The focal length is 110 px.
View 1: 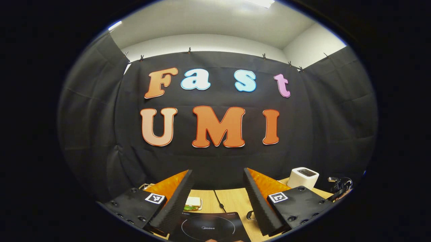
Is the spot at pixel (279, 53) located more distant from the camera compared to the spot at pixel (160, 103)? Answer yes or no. yes
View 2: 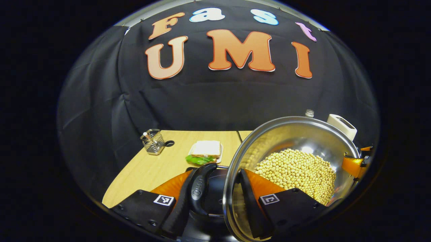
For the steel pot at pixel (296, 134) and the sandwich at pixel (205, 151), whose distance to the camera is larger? Between the steel pot at pixel (296, 134) and the sandwich at pixel (205, 151), the more distant from the lens is the sandwich.
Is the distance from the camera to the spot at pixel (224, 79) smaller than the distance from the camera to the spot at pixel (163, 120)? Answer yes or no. yes
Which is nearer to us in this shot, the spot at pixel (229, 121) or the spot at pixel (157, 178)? Out of the spot at pixel (229, 121) and the spot at pixel (157, 178), closest to the camera is the spot at pixel (157, 178).
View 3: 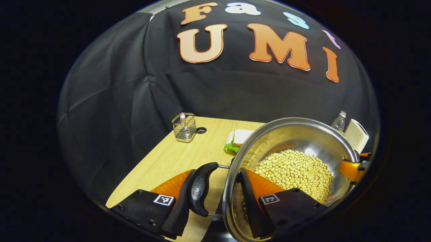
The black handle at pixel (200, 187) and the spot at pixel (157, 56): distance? distance from the black handle at pixel (200, 187) to the spot at pixel (157, 56) is roughly 79.9 cm
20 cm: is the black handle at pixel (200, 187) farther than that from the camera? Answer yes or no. no
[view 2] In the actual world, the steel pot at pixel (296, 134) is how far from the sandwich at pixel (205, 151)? As the crow flies, the steel pot at pixel (296, 134) to the sandwich at pixel (205, 151) is 31.8 cm.
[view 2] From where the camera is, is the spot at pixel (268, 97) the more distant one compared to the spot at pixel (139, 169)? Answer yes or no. yes
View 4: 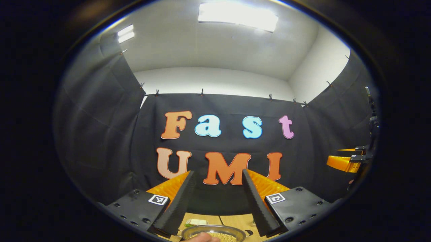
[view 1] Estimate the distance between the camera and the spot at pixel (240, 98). From the lens, the spot at pixel (240, 98) is about 69.7 cm away.
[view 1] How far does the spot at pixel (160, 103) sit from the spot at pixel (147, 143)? The spot at pixel (160, 103) lies at a distance from the spot at pixel (147, 143) of about 35.6 cm.
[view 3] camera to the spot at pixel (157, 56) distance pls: Along the camera's viewing axis, the spot at pixel (157, 56) is 51.1 cm out.
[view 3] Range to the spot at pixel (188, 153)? Relative to the camera, the spot at pixel (188, 153) sits at a depth of 43.8 cm.
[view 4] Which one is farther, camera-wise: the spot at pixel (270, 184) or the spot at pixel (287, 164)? When the spot at pixel (270, 184) and the spot at pixel (287, 164) are compared by camera distance, the farther is the spot at pixel (287, 164).
